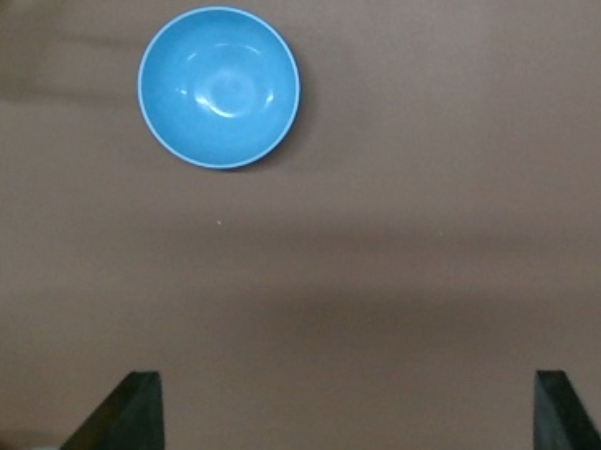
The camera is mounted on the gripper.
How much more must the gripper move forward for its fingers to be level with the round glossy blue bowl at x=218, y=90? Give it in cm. 40.6
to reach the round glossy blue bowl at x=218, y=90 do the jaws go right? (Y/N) N
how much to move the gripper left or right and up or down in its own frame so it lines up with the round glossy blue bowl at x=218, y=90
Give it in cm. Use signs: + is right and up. (-14.4, 7.8)
